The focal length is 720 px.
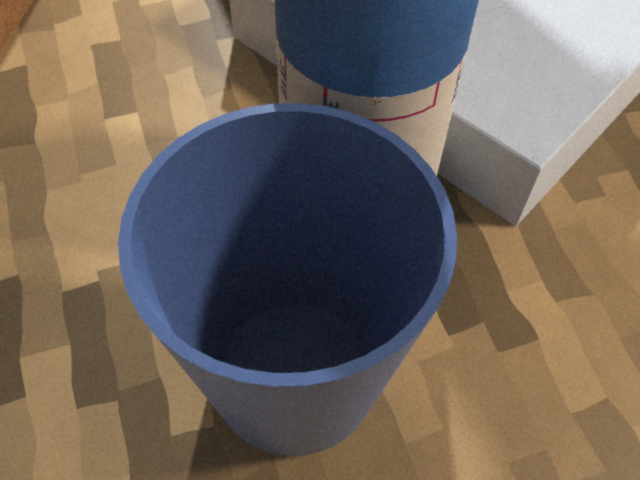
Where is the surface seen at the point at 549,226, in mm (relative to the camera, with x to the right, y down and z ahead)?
(93, -5, 292)

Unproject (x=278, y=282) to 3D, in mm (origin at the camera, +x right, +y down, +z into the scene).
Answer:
(-15, 15, 255)

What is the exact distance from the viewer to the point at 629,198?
0.300 meters

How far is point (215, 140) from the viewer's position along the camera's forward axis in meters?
0.197

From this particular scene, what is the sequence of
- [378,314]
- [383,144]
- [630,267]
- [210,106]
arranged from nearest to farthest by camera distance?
1. [383,144]
2. [378,314]
3. [630,267]
4. [210,106]

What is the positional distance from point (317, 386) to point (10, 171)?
205mm

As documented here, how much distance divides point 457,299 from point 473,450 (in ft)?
0.189

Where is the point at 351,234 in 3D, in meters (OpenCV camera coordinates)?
(0.010, -0.002, 0.228)

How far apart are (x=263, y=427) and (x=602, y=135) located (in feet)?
0.687

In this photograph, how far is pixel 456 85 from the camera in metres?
0.218

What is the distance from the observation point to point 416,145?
8.79 inches

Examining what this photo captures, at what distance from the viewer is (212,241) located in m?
0.221

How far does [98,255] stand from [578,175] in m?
0.201

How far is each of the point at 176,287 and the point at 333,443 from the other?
0.076 m

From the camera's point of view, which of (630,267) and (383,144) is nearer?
(383,144)

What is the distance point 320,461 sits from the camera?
0.239 meters

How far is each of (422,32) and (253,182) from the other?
66 mm

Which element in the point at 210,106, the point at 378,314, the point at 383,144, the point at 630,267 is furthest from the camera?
the point at 210,106

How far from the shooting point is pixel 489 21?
0.991 feet

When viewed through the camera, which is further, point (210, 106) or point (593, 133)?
point (210, 106)

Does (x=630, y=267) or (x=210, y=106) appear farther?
(x=210, y=106)

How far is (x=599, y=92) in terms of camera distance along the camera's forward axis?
0.920ft

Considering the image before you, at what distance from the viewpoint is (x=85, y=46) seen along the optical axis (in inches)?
13.60
